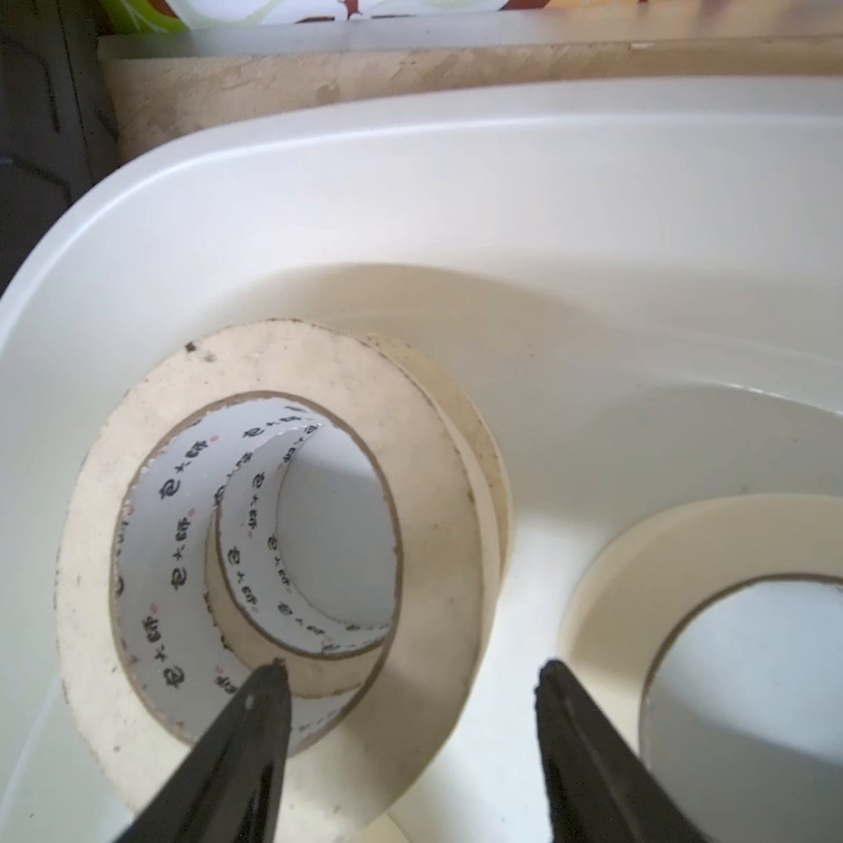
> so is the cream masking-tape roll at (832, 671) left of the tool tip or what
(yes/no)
no
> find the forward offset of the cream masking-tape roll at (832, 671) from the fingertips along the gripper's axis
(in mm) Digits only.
25
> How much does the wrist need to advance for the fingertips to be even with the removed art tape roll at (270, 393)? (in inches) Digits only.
1.5
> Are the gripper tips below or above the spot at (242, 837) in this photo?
above
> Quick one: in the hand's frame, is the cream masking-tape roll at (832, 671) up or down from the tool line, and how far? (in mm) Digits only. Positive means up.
-27
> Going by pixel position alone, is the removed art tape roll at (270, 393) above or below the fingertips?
above
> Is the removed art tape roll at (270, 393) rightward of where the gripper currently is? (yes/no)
no
